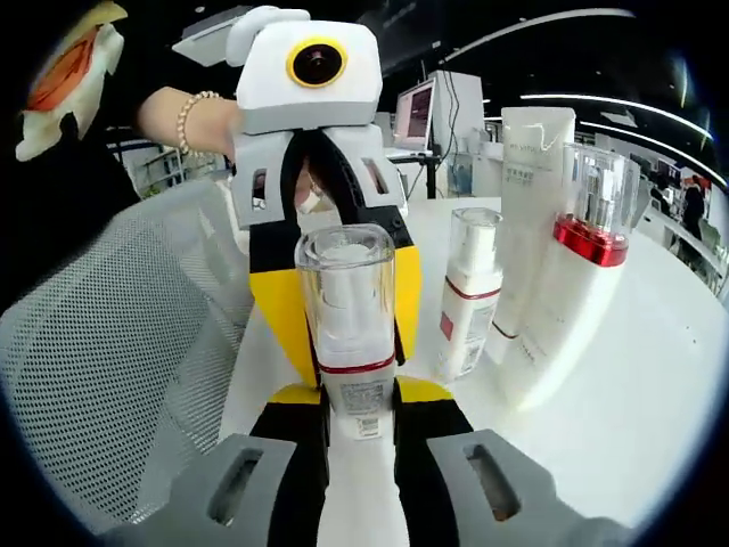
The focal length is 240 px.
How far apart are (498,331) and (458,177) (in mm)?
4114

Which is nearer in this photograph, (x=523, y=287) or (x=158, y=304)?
(x=523, y=287)

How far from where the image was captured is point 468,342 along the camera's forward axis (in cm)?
13.3

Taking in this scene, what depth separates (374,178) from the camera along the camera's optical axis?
11.9 centimetres

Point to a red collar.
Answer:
(590, 243)

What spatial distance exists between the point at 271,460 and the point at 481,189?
393.8 cm

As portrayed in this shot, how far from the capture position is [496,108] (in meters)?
3.847

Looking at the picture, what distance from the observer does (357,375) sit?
0.083 m

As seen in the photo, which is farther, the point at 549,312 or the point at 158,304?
the point at 158,304

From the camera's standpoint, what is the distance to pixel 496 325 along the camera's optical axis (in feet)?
0.519

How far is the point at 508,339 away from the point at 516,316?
0.85 inches

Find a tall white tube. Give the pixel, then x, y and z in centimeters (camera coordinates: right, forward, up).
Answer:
(533, 205), at (10.0, 10.9, 4.0)

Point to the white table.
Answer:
(638, 434)

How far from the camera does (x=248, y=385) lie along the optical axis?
6.65 inches

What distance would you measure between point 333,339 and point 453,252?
0.273ft

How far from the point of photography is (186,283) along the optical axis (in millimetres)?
225

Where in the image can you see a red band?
[467, 296]

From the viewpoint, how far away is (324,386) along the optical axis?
0.098m

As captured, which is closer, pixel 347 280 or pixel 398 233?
pixel 347 280

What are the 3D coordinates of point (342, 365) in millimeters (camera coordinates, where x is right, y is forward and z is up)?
(-7, 80, -32)

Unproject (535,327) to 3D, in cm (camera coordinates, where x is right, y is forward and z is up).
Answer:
(9.7, 10.6, -3.0)

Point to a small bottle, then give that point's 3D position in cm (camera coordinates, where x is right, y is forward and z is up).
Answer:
[347,296], at (-0.4, 7.2, -0.7)
